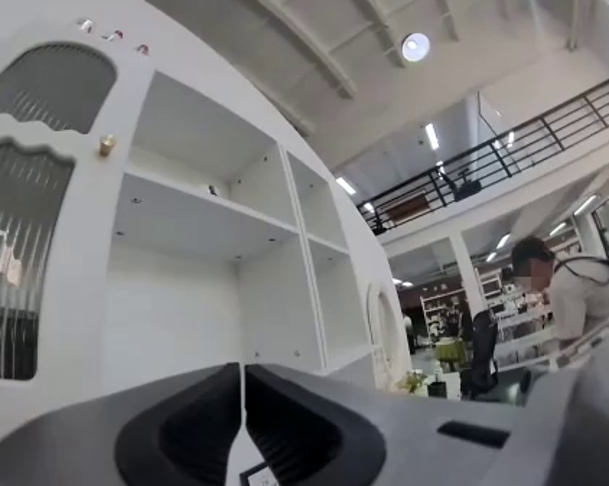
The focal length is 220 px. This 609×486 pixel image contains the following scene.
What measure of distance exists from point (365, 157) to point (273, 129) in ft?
17.65

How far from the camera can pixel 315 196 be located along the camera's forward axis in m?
0.90

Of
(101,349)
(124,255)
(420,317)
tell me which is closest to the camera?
(101,349)

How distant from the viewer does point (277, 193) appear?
60.2 cm

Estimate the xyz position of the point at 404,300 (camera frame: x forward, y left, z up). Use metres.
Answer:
(7.583, -3.572, -1.945)

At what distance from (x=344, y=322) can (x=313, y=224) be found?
0.38 m

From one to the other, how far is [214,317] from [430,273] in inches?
324.24

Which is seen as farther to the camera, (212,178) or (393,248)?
(393,248)

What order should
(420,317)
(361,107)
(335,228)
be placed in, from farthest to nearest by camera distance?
(420,317), (361,107), (335,228)

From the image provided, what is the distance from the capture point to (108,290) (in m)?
0.32

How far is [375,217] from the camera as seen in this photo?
5.21m

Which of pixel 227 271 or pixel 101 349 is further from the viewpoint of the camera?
pixel 227 271

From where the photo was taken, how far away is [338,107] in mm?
6234

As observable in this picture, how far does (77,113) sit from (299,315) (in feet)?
1.79

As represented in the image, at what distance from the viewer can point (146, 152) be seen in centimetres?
50.9

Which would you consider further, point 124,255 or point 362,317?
point 362,317

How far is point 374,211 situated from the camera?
17.258 feet

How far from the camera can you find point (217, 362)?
1.545 ft

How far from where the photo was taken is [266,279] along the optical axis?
56.1 centimetres

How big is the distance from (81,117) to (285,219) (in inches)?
18.48

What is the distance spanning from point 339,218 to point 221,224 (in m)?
0.50

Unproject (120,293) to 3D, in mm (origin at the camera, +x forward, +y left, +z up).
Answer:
(340, 376, -103)

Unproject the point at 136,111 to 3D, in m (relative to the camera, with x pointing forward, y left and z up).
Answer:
(0.254, 0.250, 0.220)
